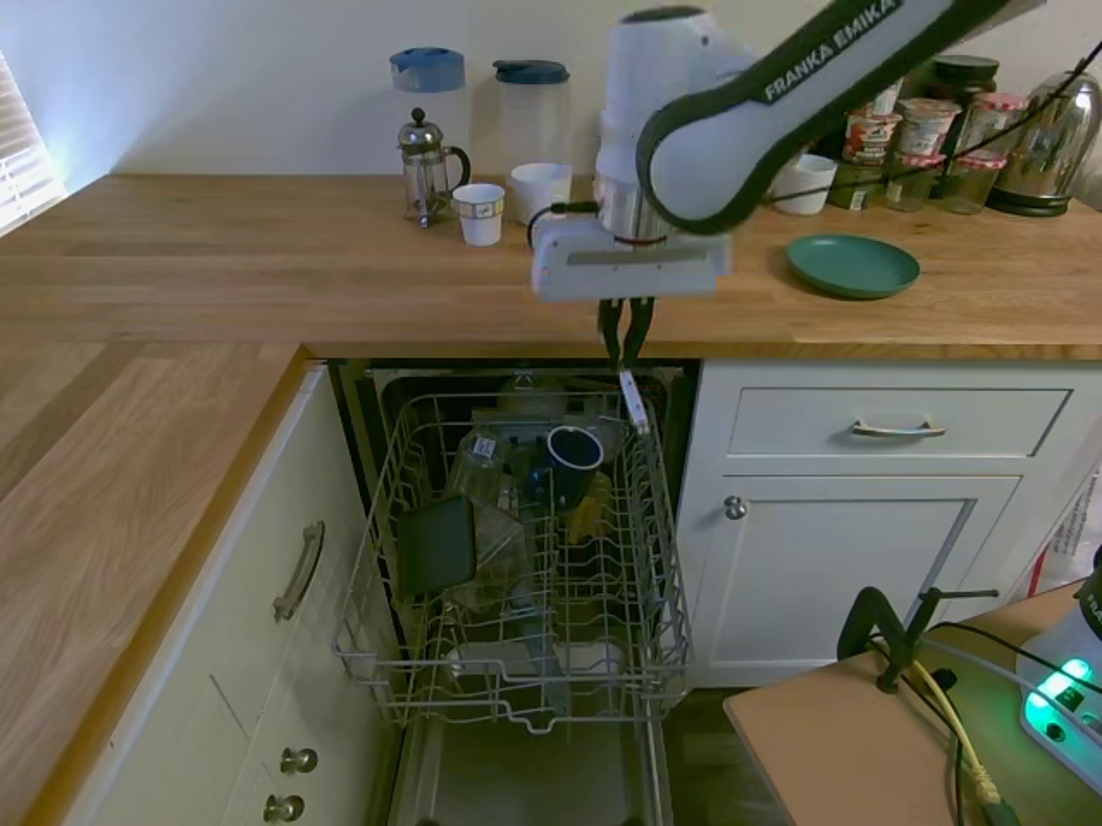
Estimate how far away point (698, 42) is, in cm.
53.2
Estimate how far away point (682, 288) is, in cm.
70.1
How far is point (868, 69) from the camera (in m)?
0.411
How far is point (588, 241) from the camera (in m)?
0.650
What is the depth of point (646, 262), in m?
0.675
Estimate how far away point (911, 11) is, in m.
0.389
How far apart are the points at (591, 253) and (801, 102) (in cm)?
26.2
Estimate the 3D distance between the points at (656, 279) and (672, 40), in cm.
22.4
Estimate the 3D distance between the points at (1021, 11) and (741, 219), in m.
0.194
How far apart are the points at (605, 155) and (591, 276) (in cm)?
11.6
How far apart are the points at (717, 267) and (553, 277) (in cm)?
16.9
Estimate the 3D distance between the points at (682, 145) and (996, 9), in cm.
18.8
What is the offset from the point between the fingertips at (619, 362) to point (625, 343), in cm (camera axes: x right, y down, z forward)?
0.6, -2.0, -1.9
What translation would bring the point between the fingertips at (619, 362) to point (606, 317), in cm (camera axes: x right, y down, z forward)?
-1.8, -4.3, -5.6
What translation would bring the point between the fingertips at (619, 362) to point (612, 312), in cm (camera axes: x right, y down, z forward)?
-1.3, -4.8, -5.9
